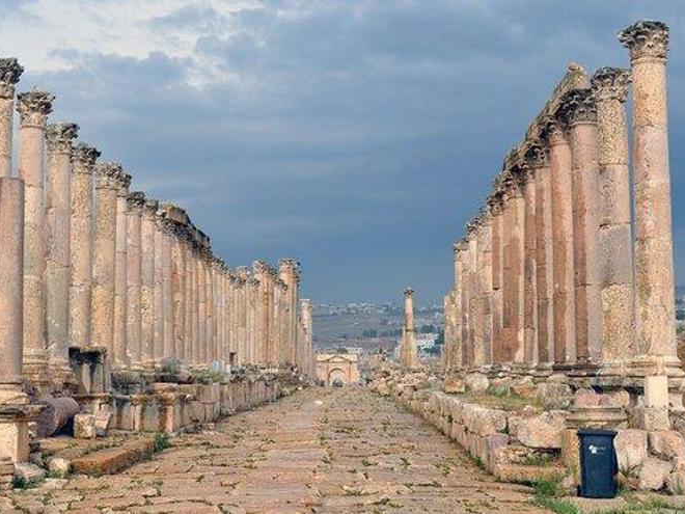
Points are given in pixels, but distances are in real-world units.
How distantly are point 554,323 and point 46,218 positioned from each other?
41.6 ft

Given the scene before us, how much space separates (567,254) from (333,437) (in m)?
8.07

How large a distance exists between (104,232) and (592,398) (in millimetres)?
18674

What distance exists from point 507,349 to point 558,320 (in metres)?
7.25

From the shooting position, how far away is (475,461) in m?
17.4

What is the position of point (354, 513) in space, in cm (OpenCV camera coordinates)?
(13, 274, 1175)

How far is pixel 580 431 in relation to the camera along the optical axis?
13.3 metres

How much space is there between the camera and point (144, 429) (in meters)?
22.6

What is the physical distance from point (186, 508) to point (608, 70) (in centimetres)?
1415

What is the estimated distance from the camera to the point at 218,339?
55190 mm

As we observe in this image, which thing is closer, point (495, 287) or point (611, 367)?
point (611, 367)

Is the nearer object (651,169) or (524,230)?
(651,169)

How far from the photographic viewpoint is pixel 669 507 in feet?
40.2

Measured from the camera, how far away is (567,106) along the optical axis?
25.7 meters

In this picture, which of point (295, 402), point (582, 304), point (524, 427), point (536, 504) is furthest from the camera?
point (295, 402)

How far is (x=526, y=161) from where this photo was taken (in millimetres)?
31028

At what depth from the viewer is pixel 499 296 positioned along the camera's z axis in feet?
127

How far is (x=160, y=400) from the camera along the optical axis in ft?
75.5

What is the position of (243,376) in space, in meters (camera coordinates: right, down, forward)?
(-3.74, 4.50, 41.27)

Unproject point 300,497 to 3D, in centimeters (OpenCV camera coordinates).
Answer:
(-50, 286, 1303)

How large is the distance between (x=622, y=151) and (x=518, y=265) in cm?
1315

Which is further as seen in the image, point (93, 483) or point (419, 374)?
point (419, 374)

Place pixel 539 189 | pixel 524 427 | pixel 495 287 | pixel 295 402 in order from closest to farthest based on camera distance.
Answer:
pixel 524 427, pixel 539 189, pixel 495 287, pixel 295 402
